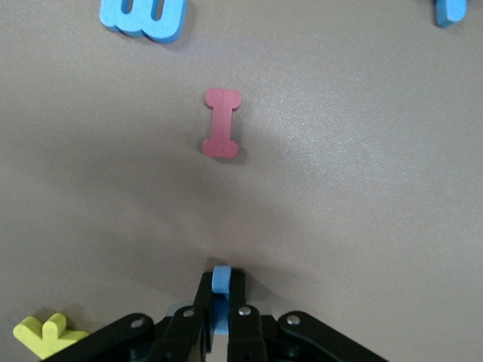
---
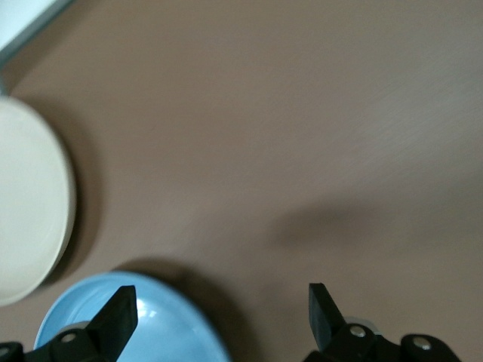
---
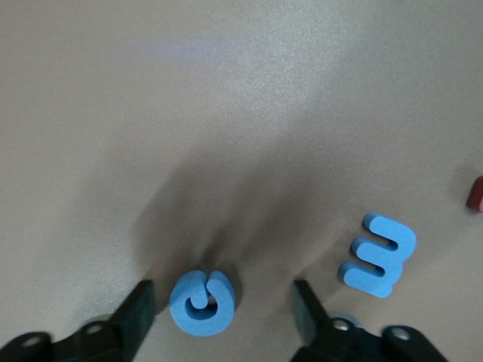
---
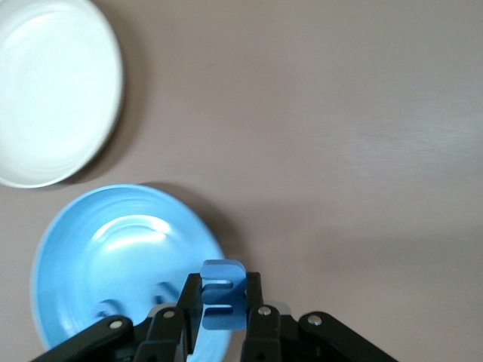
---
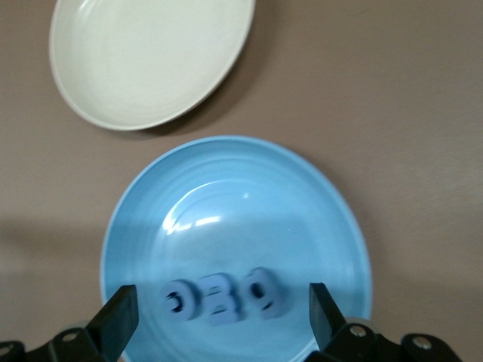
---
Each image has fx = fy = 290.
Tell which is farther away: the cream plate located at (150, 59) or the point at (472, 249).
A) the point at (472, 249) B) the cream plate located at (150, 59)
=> B
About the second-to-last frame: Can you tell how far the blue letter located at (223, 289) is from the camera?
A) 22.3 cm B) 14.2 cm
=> B
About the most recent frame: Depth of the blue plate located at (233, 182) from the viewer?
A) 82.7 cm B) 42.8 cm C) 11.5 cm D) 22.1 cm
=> D
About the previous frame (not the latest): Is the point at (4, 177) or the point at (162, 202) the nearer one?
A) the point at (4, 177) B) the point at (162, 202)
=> B
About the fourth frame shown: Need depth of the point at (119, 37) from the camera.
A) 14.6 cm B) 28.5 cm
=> B
